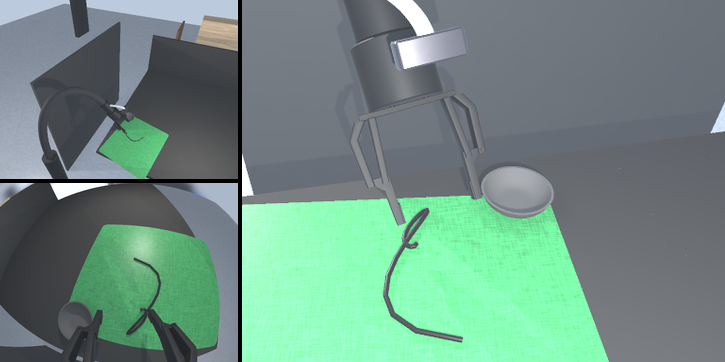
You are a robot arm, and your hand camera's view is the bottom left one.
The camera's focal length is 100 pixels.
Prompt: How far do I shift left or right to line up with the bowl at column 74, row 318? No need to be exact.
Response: It's 11cm left.

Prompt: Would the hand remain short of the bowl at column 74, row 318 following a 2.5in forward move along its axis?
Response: No

